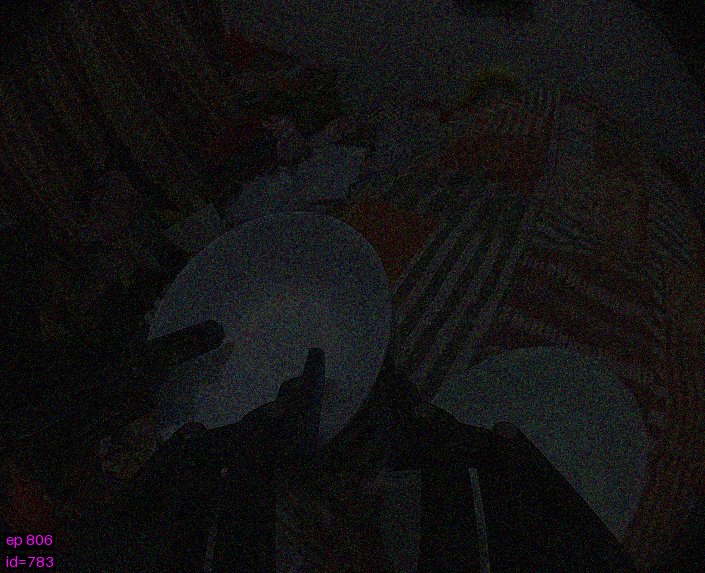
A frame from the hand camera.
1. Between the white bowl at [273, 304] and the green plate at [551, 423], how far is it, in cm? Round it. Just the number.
21
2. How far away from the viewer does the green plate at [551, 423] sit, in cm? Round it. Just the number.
13
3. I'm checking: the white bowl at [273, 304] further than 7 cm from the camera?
Yes.
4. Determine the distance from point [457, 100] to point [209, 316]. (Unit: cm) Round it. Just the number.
164
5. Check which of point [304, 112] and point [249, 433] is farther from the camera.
point [304, 112]
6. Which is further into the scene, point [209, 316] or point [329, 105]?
point [329, 105]
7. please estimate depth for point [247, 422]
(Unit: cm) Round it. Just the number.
7
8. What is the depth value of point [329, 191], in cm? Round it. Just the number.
63
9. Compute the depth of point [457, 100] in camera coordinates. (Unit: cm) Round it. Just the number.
115
